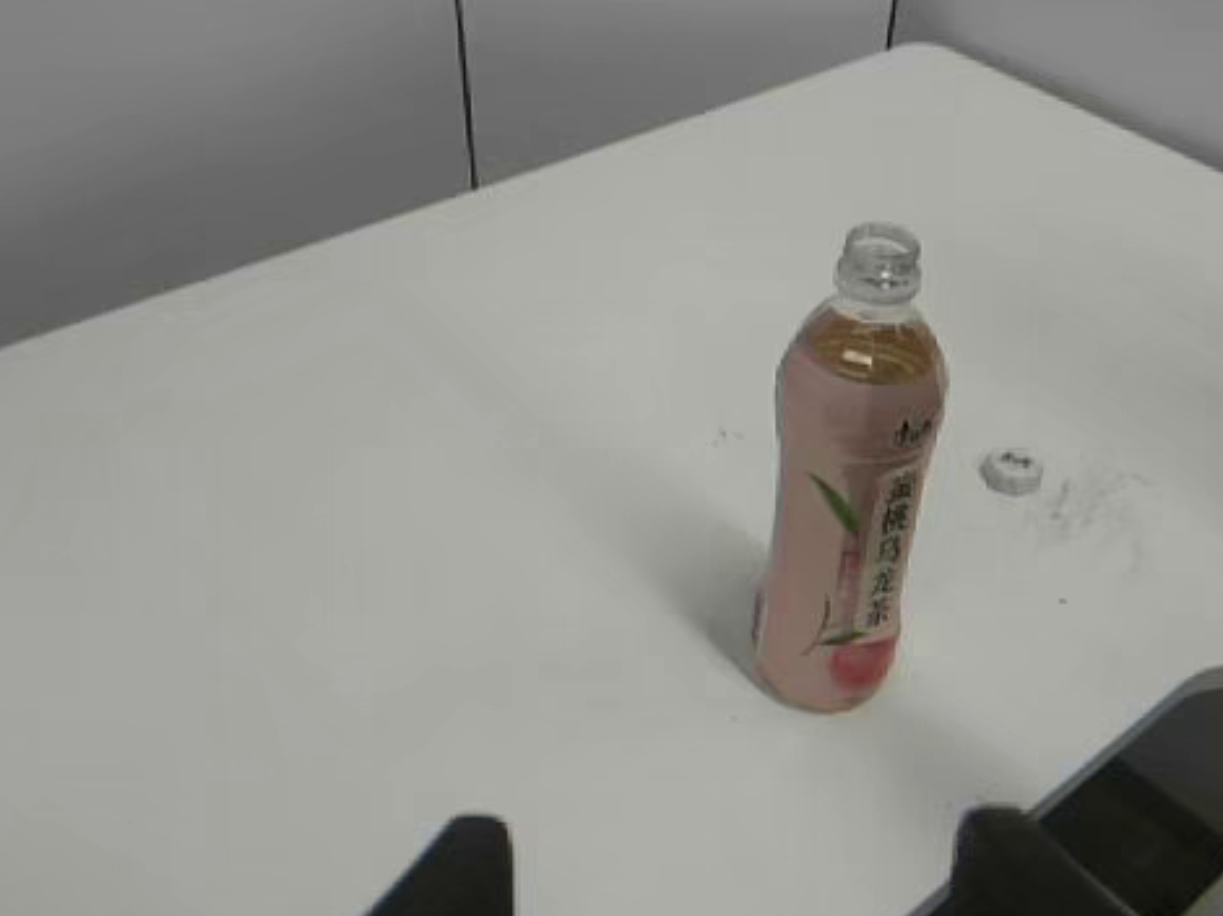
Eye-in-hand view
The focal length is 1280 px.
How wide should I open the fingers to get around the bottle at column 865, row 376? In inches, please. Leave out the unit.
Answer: 2.1
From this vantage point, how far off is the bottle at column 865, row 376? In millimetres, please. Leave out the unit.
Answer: 445
